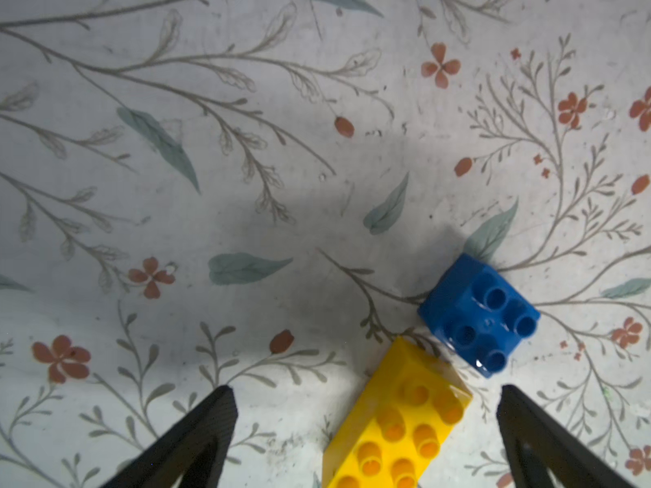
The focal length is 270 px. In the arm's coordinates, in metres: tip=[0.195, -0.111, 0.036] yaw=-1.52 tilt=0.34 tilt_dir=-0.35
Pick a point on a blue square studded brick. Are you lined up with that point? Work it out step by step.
Blue square studded brick: pixel (475, 312)
Going straight down, the gripper lands at: (356, 359)
Gap right in the picture ≈ 0.042 m
Gap up in the picture ≈ 0.026 m
Picture right, in the arm's axes = (cos(yaw), sin(yaw)) = (cos(-1.52), sin(-1.52)) = (0.051, -0.999)
Picture up, in the arm's axes = (-sin(yaw), cos(yaw)) = (0.999, 0.051)
Move = gap right * picture right + gap up * picture up = 0.042 * (0.051, -0.999) + 0.026 * (0.999, 0.051) = (0.028, -0.041) m
Goal = tip + move = (0.195, -0.111) + (0.028, -0.041) = (0.223, -0.152) m
Length of the move = sqrt(0.028^2 + (-0.041)^2) = 0.050 m
Lined up (within 0.02 m)? 0.050 >= 0.02, so no
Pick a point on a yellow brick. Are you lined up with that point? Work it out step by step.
Yellow brick: pixel (415, 399)
Going straight down, the gripper lands at: (356, 359)
Gap right in the picture ≈ 0.021 m
Gap up in the picture ≈ -0.007 m
Picture right, in the arm's axes = (cos(yaw), sin(yaw)) = (cos(-1.52), sin(-1.52)) = (0.051, -0.999)
Picture up, in the arm's axes = (-sin(yaw), cos(yaw)) = (0.999, 0.051)
Move = gap right * picture right + gap up * picture up = 0.021 * (0.051, -0.999) + (-0.007) * (0.999, 0.051) = (-0.006, -0.021) m
Goal = tip + move = (0.195, -0.111) + (-0.006, -0.021) = (0.189, -0.132) m
Length of the move = sqrt((-0.006)^2 + (-0.021)^2) = 0.022 m
Lined up (within 0.02 m)? 0.022 >= 0.02, so no
